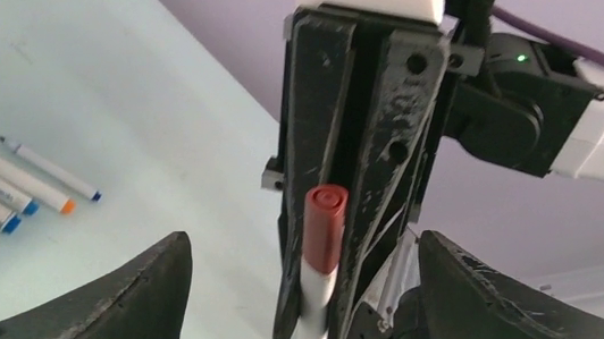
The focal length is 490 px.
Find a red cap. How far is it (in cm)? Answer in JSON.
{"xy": [325, 211], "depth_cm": 14.2}
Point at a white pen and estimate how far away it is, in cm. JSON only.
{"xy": [74, 183], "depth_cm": 39.9}
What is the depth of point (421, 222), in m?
0.735
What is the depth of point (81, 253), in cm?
37.6
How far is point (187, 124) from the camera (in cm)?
54.5
